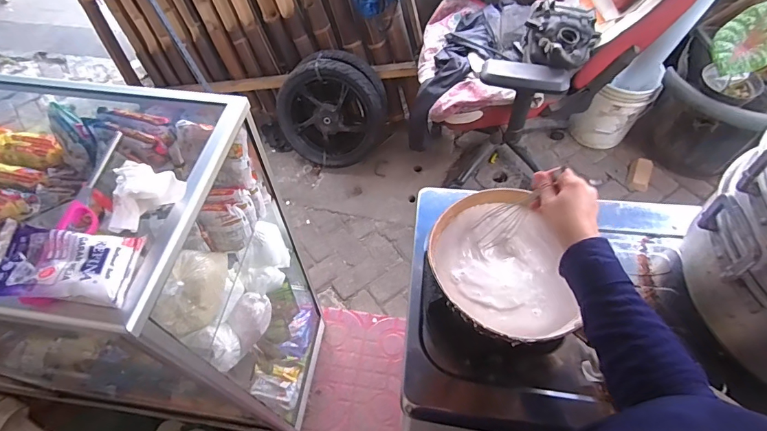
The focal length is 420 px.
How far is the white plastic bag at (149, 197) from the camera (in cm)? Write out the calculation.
Opposite edges: (112, 192), (185, 192)
Real span ≈ 9.4 cm
Span in pixels = 185 - 112 = 73 px
Distance from the camera = focal length * real span / span in pixels = 420 * 9.4 / 73 = 54.1 cm
